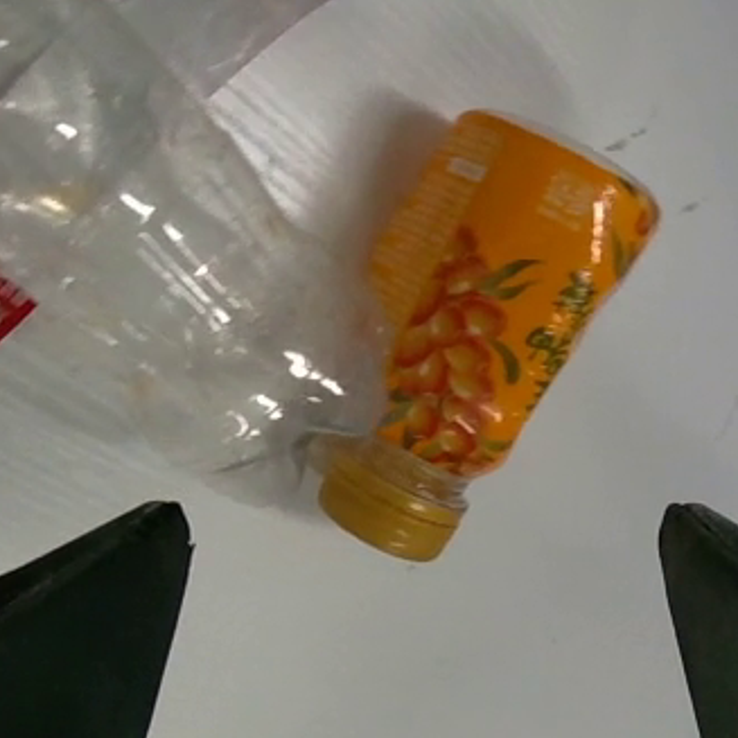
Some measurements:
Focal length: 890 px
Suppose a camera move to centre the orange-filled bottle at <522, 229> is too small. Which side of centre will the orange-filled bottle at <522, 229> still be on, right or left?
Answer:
right
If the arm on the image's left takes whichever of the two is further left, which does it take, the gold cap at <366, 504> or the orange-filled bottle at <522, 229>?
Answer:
the gold cap
